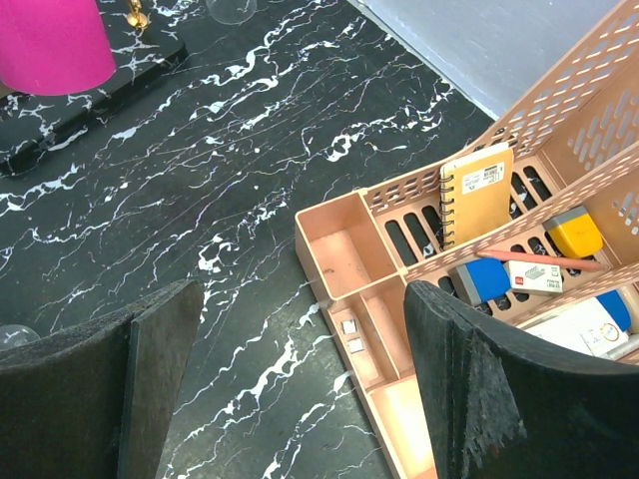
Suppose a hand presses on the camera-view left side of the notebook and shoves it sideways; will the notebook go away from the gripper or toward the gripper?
away from the gripper
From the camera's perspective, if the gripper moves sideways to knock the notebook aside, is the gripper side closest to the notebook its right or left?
right
